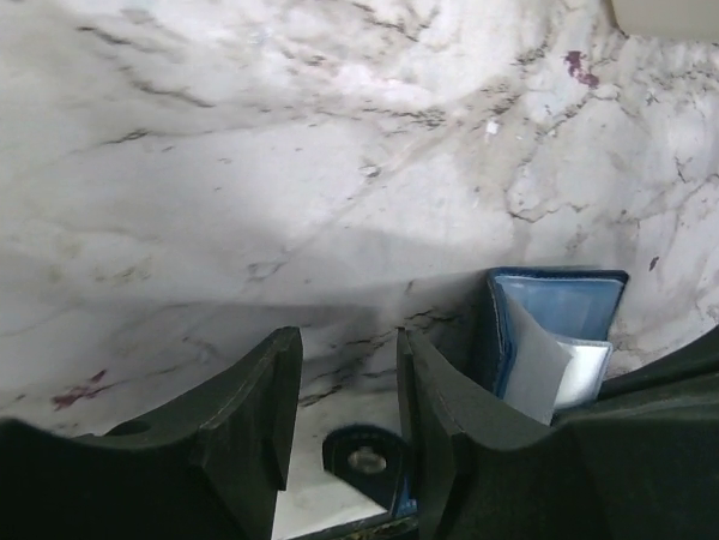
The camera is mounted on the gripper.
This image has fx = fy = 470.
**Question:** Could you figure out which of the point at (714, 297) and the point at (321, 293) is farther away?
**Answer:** point at (714, 297)

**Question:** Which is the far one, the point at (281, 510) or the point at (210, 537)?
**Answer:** point at (281, 510)

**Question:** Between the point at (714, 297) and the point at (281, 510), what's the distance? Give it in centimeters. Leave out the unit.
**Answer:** 35.0

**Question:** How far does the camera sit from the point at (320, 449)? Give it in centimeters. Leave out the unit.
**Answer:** 17.9

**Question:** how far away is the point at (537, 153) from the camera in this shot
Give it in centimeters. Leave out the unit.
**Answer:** 18.5

